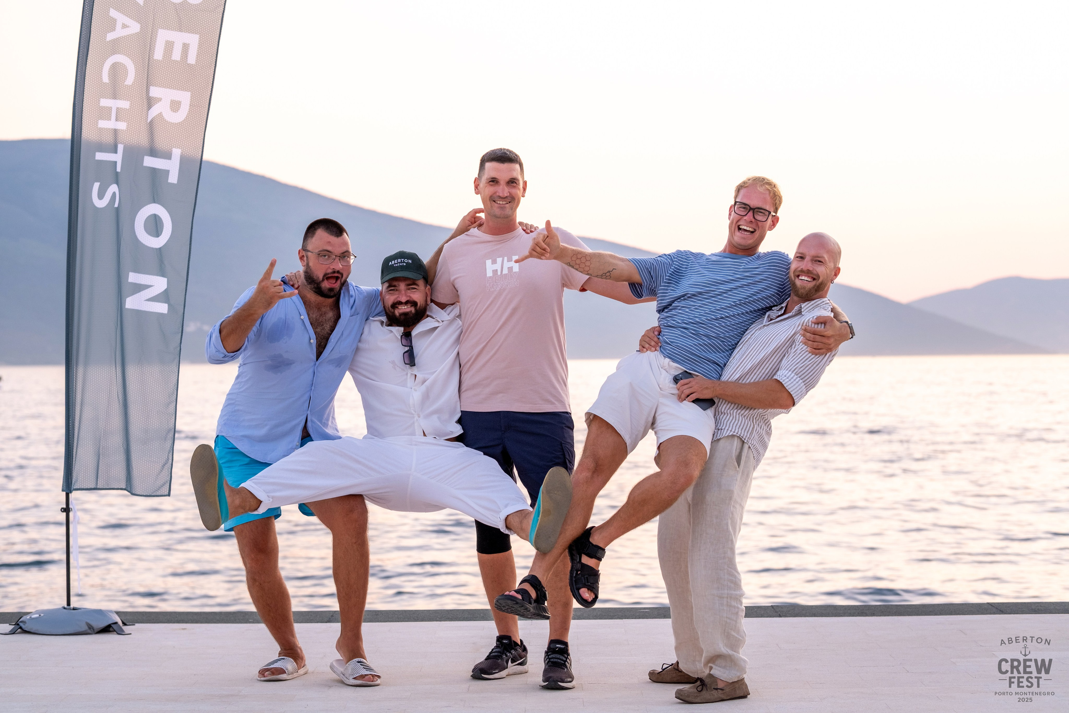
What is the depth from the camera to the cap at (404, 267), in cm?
847.0
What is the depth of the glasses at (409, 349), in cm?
838.0
